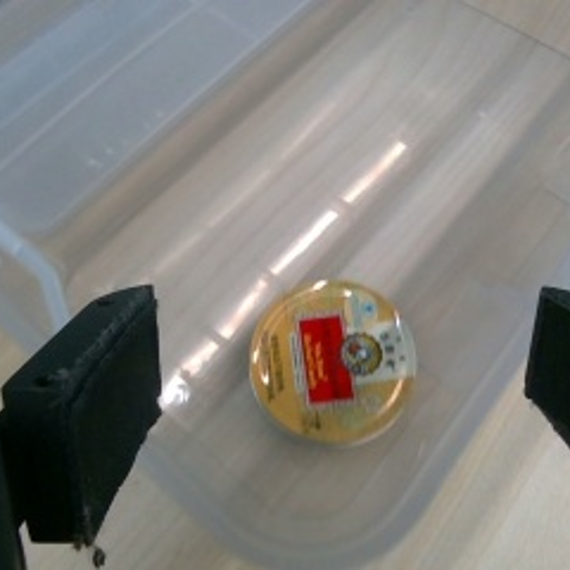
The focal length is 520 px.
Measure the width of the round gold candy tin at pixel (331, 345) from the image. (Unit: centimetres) 6.8
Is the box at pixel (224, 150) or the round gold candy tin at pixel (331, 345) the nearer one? round gold candy tin
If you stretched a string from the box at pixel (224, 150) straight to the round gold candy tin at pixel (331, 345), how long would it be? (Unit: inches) 5.3
